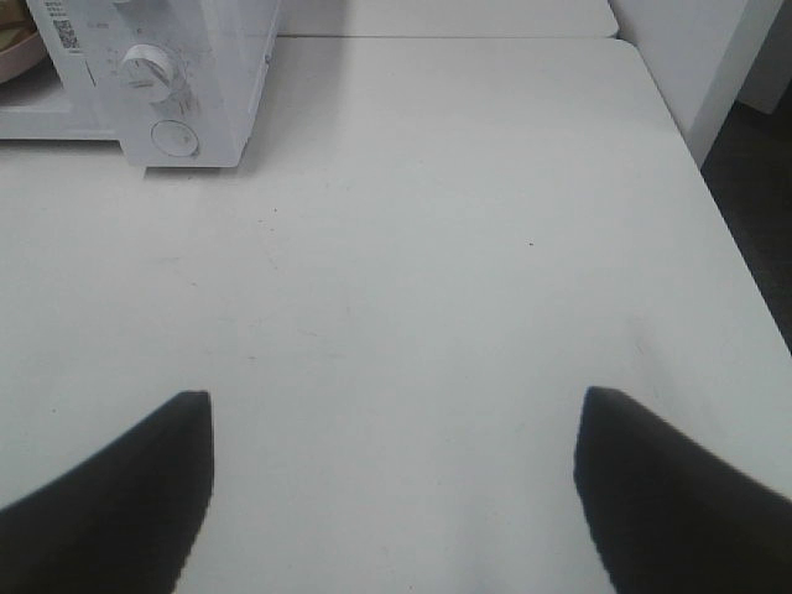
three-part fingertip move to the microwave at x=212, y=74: 0.13 m to the left, 0.05 m up, 0.38 m forward
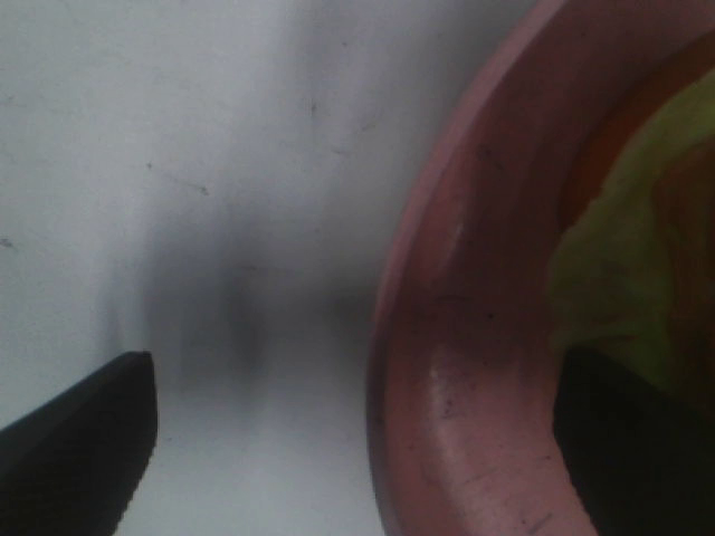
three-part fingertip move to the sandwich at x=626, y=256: 0.05 m to the right, 0.03 m up, 0.00 m forward
